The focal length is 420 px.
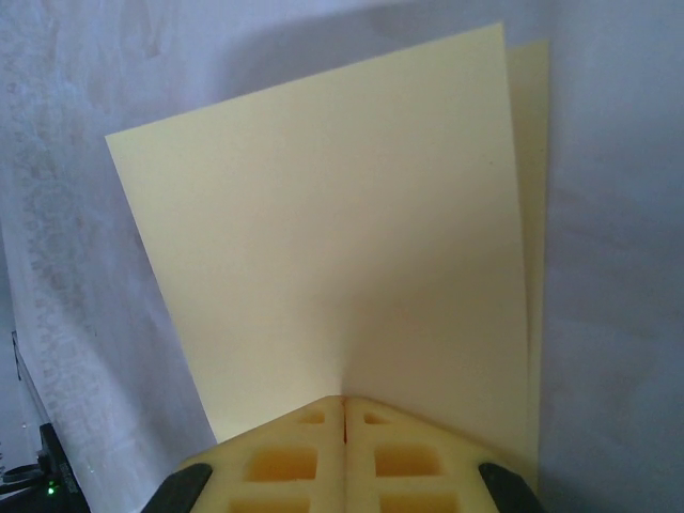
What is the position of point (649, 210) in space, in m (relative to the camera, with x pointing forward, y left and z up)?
(0.051, -0.038, 0.006)

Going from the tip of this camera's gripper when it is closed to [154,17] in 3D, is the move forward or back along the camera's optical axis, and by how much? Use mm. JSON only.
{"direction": "forward", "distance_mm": 45}

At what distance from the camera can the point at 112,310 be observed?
22.3 centimetres

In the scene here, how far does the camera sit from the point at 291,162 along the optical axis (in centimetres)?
8.3

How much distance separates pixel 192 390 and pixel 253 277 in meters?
0.083

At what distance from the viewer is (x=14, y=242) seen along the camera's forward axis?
0.457 meters

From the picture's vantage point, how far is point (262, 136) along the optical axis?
8.6 cm

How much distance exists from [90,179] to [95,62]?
5.9 cm

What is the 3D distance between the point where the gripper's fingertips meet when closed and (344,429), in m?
0.018

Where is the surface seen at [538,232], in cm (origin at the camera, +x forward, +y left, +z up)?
(5.9, -2.8, 0.4)

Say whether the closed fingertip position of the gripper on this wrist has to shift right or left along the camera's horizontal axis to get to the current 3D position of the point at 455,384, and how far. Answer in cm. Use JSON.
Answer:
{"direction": "right", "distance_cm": 1.9}

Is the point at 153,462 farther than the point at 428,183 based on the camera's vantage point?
Yes

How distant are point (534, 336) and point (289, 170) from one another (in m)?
0.053

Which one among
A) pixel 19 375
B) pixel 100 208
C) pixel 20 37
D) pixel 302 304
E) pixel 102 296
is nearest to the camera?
pixel 302 304

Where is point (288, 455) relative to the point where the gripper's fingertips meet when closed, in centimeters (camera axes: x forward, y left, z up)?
(-2.2, 1.0, 0.2)

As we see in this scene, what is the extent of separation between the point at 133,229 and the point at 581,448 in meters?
0.180

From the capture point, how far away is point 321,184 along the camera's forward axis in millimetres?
79

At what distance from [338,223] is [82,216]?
219mm

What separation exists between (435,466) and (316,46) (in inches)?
3.27

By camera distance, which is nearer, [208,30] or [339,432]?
[339,432]

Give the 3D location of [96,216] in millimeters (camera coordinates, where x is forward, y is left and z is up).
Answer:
(218, 128, 23)

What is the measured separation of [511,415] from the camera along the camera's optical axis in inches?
2.61

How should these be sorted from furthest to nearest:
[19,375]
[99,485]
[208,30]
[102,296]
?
1. [19,375]
2. [99,485]
3. [102,296]
4. [208,30]

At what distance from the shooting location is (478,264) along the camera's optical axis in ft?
0.210

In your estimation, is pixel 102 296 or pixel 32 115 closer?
pixel 102 296

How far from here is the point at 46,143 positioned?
27.8cm

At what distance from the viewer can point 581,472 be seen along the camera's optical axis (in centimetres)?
6.1
